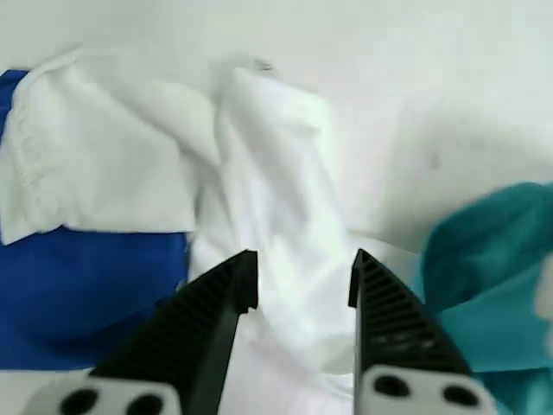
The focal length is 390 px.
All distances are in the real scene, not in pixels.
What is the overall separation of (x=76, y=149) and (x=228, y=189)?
8.6cm

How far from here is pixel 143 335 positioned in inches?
3.60

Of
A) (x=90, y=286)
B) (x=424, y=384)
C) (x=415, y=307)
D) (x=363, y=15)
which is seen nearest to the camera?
(x=424, y=384)

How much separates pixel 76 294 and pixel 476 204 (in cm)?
23.2

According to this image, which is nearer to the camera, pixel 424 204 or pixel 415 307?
pixel 415 307

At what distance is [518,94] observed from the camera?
0.241 meters

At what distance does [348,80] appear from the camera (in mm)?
254

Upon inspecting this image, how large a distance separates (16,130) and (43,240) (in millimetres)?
61

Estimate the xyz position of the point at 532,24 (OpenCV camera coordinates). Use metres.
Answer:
(0.163, -0.116, 0.247)

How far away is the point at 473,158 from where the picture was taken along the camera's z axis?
0.782 feet

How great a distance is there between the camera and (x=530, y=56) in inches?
9.61

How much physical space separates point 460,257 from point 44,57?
306mm

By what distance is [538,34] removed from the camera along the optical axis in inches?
9.67

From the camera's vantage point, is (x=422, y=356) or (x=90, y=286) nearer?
(x=422, y=356)

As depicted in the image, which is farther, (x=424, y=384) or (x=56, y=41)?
(x=56, y=41)

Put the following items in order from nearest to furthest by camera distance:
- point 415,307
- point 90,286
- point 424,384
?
point 424,384
point 415,307
point 90,286

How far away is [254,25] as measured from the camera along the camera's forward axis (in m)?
0.266

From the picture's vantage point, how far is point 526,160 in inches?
9.24

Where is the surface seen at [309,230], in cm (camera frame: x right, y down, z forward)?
(1.8, 1.3, 21.2)

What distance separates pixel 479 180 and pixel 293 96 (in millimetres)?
123

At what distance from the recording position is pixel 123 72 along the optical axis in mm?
232

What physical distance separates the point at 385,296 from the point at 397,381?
1.23 inches

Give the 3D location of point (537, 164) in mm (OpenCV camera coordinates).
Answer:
(156, -25, 234)
